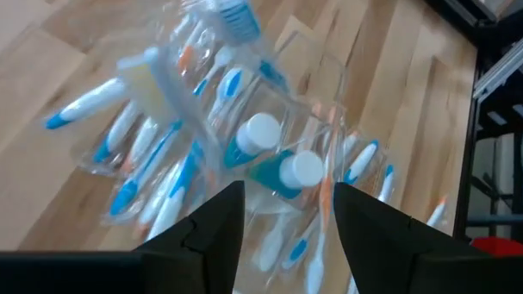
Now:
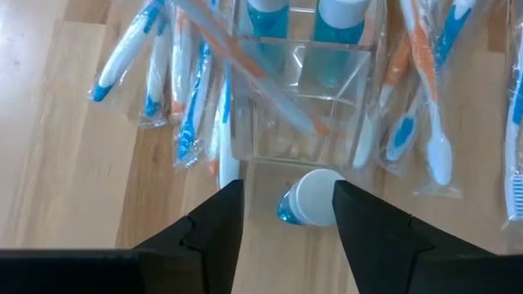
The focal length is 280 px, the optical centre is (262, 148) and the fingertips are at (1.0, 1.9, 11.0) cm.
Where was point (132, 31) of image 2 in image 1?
[112, 83]
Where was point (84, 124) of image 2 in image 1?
[16, 140]
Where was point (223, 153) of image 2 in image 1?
[159, 223]
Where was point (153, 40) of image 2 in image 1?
[129, 101]
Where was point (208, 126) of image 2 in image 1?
[149, 194]
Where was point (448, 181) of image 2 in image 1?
out of view
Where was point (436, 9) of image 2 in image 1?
[341, 166]
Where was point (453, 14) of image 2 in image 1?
[348, 174]
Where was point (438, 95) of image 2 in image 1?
[327, 228]
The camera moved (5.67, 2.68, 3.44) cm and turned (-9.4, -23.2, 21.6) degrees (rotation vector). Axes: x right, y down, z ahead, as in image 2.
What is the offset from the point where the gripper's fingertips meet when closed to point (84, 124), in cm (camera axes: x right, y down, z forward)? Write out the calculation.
In image 1: (16, 140)
Lens distortion: small
Corrected for the turn = (16, 140) rotated by (9.4, 23.2, -21.6) degrees = (172, 154)
Disparity in x = 172 - 84 = 88 px
Pixels from centre = 172 - 262 = -90 px
Depth = (focal length * move right - pixels from centre * move ahead) / disparity = (280 * 5.67 - (-90) * 3.44) / 88 = (1587.6 - (-309.6)) / 88 = 1897.2 / 88 = 21.6 cm
Right of the camera: about -13.9 cm
Down from the camera: about -1.9 cm
From the fingertips = (right, down, depth) - fingertips = (-13.9, -1.9, 21.6) - (1.0, 1.9, 11.0) = (-14.9, -3.8, 10.6) cm
Between the fingers? no
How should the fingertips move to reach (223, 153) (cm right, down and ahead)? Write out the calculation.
In image 1: (159, 223)
Lens distortion: small
Corrected for the turn = (159, 223) rotated by (9.4, 23.2, -21.6) degrees = (299, 183)
Disparity in x = 299 - 223 = 76 px
Pixels from centre = 299 - 262 = 37 px
Depth = (focal length * move right - pixels from centre * move ahead) / disparity = (280 * 5.67 - 37 * 3.44) / 76 = (1587.6 - 127.28) / 76 = 1460.32 / 76 = 19.2 cm
Right of the camera = (x - centre x) * depth / focal length = (223 - 262) * 19.2 / 280 = -2.7 cm
Down from the camera = (y - centre y) * depth / focal length = (153 - 148) * 19.2 / 280 = 0.3 cm
From the fingertips = (right, down, depth) - fingertips = (-2.7, 0.3, 19.2) - (1.0, 1.9, 11.0) = (-3.7, -1.6, 8.2) cm
Between the fingers? no
